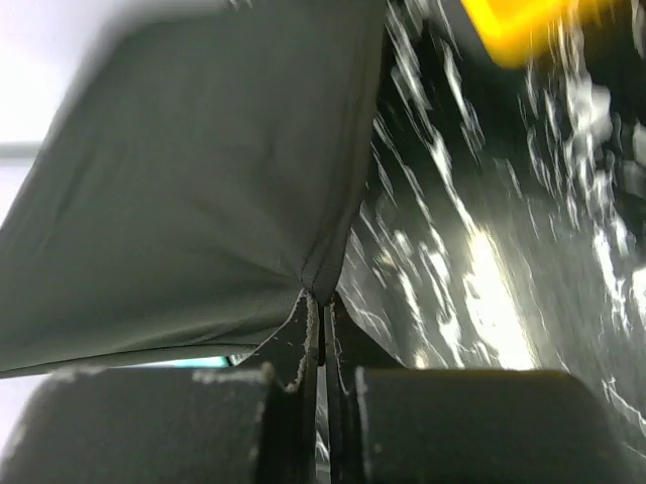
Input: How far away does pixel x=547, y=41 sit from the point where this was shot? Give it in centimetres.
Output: About 30.7 cm.
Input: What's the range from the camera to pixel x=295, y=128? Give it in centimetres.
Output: Close to 35.9 cm.
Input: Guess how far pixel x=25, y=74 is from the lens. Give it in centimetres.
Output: Looks like 59.2 cm.
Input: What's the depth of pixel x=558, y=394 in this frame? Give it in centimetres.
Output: 3.3 cm from the camera.
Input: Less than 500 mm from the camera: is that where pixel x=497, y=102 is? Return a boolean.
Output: True
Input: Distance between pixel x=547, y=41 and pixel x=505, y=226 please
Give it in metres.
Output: It's about 0.152 m.
